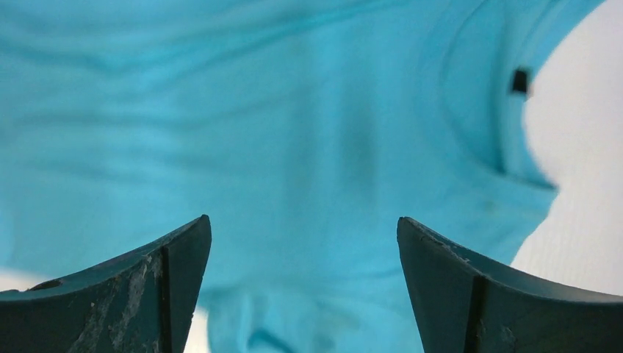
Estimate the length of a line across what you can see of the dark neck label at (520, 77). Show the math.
Physical size: about 1.6 cm
Edges: (520, 69), (520, 93)
Apparent size = 93 - 69 = 24 px
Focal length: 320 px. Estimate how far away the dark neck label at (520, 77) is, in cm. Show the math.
Distance = focal length * physical size / apparent size = 320 * 1.6 / 24 = 21.3 cm
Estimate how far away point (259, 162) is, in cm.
25.6
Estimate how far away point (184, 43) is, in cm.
25.0
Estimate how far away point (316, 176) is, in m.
0.251
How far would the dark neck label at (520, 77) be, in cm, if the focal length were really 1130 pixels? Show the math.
Distance = focal length * physical size / apparent size = 1130 * 1.6 / 24 = 75.3 cm
